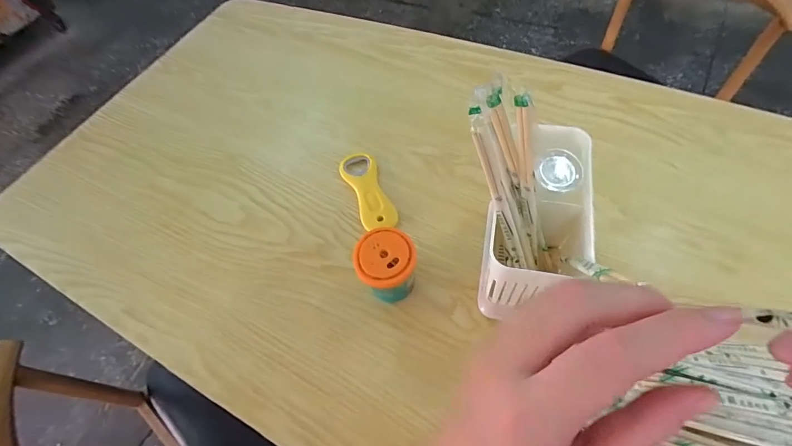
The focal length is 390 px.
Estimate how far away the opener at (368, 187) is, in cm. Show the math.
Opposite edges: (352, 154), (384, 227)
Real span: about 10.0 cm
Apparent span = sqrt((384 - 352)^2 + (227 - 154)^2) = 80 px
Distance = focal length * real span / apparent span = 390 * 10.0 / 80 = 48.8 cm
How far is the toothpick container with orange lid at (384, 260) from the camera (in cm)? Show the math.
Opposite edges: (387, 227), (387, 302)
Real span: about 7.8 cm
Apparent span = 302 - 227 = 75 px
Distance = focal length * real span / apparent span = 390 * 7.8 / 75 = 40.6 cm
